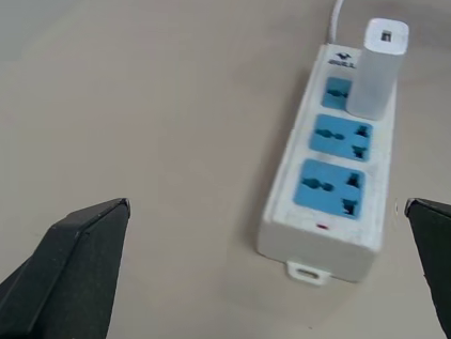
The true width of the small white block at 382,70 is 0.022m.
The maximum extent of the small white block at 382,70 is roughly 0.056m.
